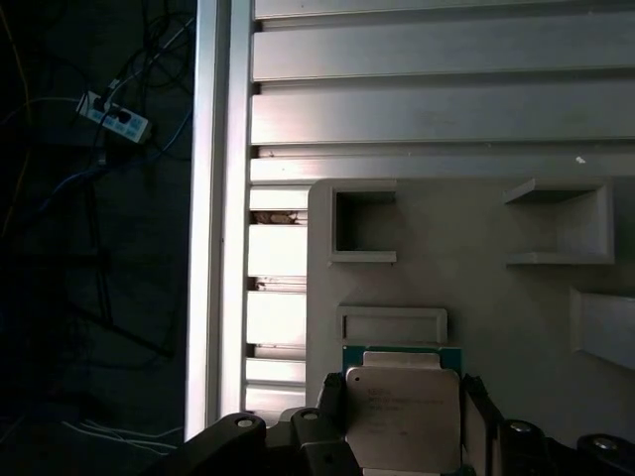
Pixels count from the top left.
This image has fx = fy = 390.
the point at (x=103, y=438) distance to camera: 110.5 centimeters
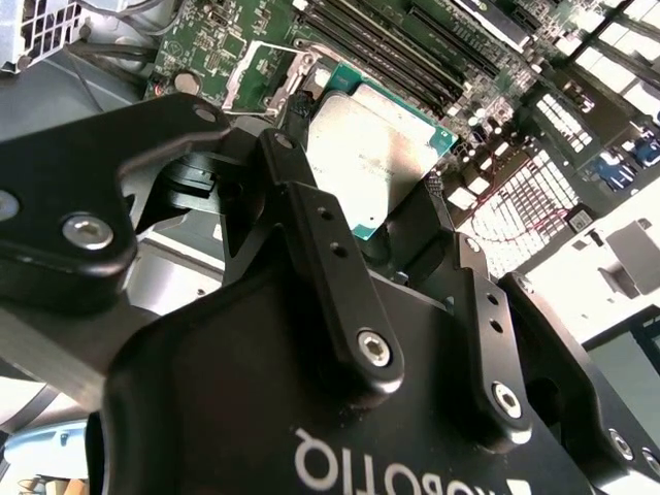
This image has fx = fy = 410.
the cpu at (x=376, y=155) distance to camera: 14.3 centimeters
